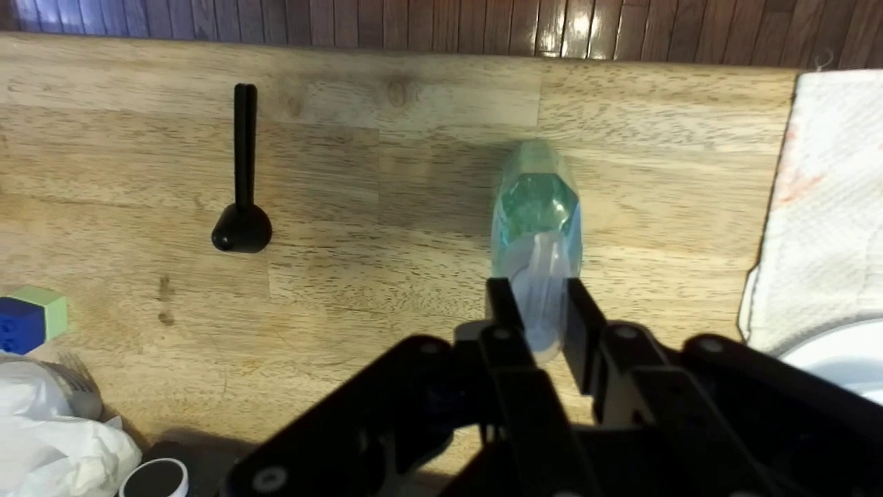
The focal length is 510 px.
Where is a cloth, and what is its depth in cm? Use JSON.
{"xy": [828, 206], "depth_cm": 29.9}
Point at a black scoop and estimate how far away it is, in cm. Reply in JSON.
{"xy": [243, 227], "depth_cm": 33.4}
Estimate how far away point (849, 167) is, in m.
0.290
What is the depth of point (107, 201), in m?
0.362
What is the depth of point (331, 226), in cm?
34.7
